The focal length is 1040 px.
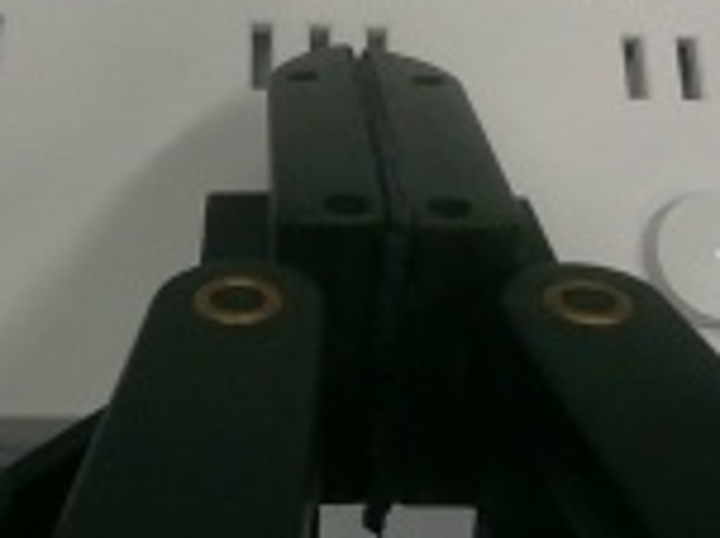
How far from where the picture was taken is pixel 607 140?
116 mm

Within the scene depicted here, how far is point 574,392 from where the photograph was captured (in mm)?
69

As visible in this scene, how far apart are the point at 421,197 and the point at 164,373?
26 millimetres

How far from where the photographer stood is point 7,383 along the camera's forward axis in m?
0.101

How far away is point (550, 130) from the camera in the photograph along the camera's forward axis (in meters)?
0.115

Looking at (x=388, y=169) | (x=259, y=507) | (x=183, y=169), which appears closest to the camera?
(x=259, y=507)

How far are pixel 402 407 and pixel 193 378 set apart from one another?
0.023 metres

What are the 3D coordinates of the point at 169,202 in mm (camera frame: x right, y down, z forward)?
(-20, -7, 107)

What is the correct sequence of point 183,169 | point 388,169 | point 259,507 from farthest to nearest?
point 183,169
point 388,169
point 259,507

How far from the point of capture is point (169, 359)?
0.070 m

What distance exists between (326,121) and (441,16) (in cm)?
3.2

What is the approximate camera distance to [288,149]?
0.088m

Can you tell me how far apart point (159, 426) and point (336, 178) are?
2.8 centimetres

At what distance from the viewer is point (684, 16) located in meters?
0.120

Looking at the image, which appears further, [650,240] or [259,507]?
[650,240]

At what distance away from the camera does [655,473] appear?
0.063 meters

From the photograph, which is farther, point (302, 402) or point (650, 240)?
point (650, 240)

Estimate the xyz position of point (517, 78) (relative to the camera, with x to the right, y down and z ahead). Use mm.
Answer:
(17, -21, 116)

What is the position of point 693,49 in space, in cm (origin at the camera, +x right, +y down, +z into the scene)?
(3.8, -2.5, 12.0)

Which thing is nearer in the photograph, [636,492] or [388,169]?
[636,492]

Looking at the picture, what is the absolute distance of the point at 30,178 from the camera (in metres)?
0.105
